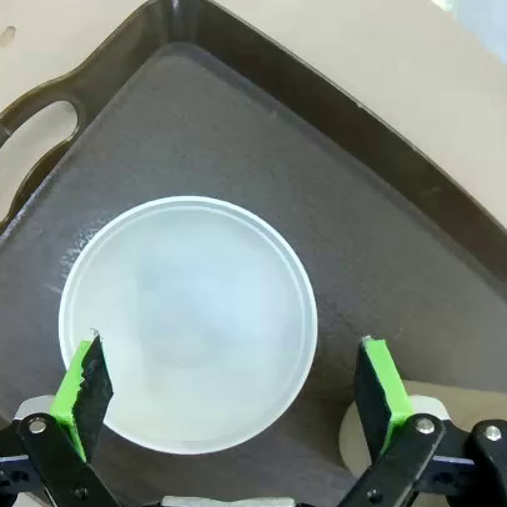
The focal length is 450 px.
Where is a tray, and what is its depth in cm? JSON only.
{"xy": [192, 105], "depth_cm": 26.2}
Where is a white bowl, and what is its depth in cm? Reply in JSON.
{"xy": [196, 295], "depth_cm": 23.0}
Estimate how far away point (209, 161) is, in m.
0.26
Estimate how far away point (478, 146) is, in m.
0.29
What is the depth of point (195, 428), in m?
0.19
